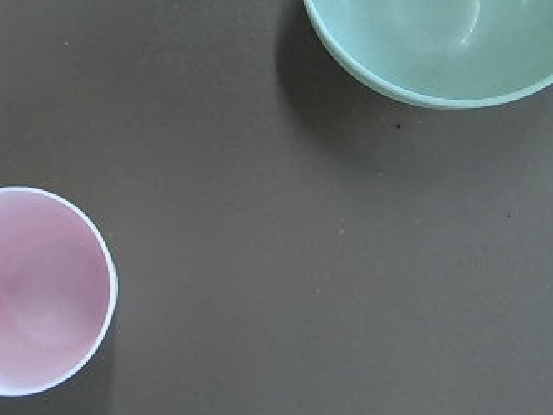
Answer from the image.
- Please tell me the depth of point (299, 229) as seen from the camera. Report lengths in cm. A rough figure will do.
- 37 cm
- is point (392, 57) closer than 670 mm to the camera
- Yes
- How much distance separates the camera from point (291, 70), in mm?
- 378 mm
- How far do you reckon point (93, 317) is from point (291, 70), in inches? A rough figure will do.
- 6 in
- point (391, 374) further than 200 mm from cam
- Yes
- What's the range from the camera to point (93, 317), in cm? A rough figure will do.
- 36 cm
